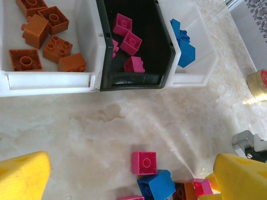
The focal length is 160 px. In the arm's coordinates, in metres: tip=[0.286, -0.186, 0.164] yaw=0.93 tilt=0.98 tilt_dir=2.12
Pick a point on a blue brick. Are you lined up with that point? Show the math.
Blue brick: pixel (156, 186)
Going straight down, the gripper lands at: (75, 168)
Offset right in the picture ≈ 0.105 m
Offset up in the picture ≈ -0.020 m
Picture right, in the arm's axes = (cos(yaw), sin(yaw)) = (cos(0.93), sin(0.93)) = (0.598, 0.802)
Picture up, in the arm's axes = (-sin(yaw), cos(yaw)) = (-0.802, 0.598)
Move = offset right × picture right + offset up × picture up = 0.105 × (0.598, 0.802) + (-0.020) × (-0.802, 0.598) = (0.079, 0.072) m
New position = tip + move = (0.286, -0.186) + (0.079, 0.072) = (0.365, -0.114) m
Distance to move = √(0.079² + 0.072²) = 0.107 m
Lined up (within 0.02 m)? 0.107 ≥ 0.02, so no
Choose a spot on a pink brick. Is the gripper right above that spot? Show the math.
Pink brick: pixel (143, 162)
Going straight down, the gripper lands at: (75, 168)
Offset right in the picture ≈ 0.091 m
Offset up in the picture ≈ 0.010 m
Picture right, in the arm's axes = (cos(yaw), sin(yaw)) = (cos(0.93), sin(0.93)) = (0.598, 0.802)
Picture up, in the arm's axes = (-sin(yaw), cos(yaw)) = (-0.802, 0.598)
Move = offset right × picture right + offset up × picture up = 0.091 × (0.598, 0.802) + 0.010 × (-0.802, 0.598) = (0.046, 0.079) m
New position = tip + move = (0.286, -0.186) + (0.046, 0.079) = (0.332, -0.107) m
Distance to move = √(0.046² + 0.079²) = 0.091 m
Lined up (within 0.02 m)? 0.091 ≥ 0.02, so no
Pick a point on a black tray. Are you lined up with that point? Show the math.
Black tray: pixel (133, 82)
Going straight down, the gripper lands at: (75, 168)
Offset right in the picture ≈ 0.064 m
Offset up in the picture ≈ 0.128 m
Picture right, in the arm's axes = (cos(yaw), sin(yaw)) = (cos(0.93), sin(0.93)) = (0.598, 0.802)
Picture up, in the arm's axes = (-sin(yaw), cos(yaw)) = (-0.802, 0.598)
Move = offset right × picture right + offset up × picture up = 0.064 × (0.598, 0.802) + 0.128 × (-0.802, 0.598) = (-0.064, 0.128) m
New position = tip + move = (0.286, -0.186) + (-0.064, 0.128) = (0.222, -0.058) m
Distance to move = √((-0.064)² + 0.128²) = 0.143 m
Lined up (within 0.02 m)? 0.143 ≥ 0.02, so no
